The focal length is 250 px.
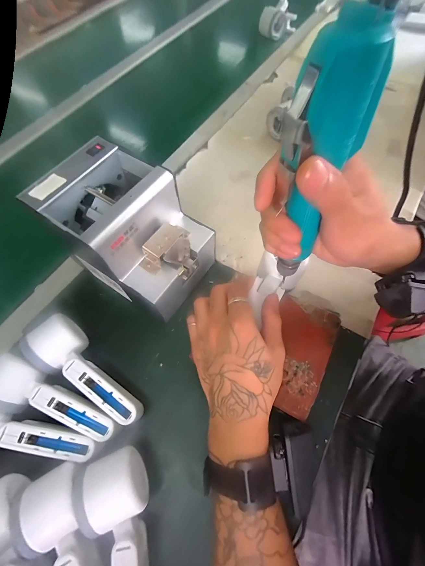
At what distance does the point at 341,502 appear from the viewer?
0.368 meters

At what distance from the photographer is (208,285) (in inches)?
14.92

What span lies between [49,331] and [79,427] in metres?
0.112

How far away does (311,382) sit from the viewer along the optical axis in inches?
11.04

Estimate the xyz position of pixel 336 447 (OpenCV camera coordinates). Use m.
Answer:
(0.193, 0.255, 0.393)

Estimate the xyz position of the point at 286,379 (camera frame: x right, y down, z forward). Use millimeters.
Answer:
(83, 108, 283)

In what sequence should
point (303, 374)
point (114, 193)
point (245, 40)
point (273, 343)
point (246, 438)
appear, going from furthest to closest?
point (245, 40) → point (114, 193) → point (303, 374) → point (273, 343) → point (246, 438)

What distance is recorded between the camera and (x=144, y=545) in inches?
9.52

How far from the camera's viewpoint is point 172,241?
29.7 cm

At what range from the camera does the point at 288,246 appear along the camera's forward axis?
0.679 ft

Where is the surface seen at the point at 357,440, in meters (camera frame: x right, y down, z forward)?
(0.215, 0.234, 0.377)

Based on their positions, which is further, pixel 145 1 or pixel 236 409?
pixel 145 1

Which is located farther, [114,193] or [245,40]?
[245,40]

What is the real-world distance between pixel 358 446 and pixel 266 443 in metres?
0.245

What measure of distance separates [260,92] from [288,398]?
647 mm

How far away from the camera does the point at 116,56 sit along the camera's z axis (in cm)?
115.9

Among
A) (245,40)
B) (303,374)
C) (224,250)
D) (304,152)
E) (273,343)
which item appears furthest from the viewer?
(245,40)

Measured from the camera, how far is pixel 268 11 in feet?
2.119

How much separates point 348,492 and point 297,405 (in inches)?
8.68

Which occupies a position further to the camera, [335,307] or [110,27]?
[110,27]

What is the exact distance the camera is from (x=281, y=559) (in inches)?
7.80

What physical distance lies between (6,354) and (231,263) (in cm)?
30.6

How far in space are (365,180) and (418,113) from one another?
0.222 ft
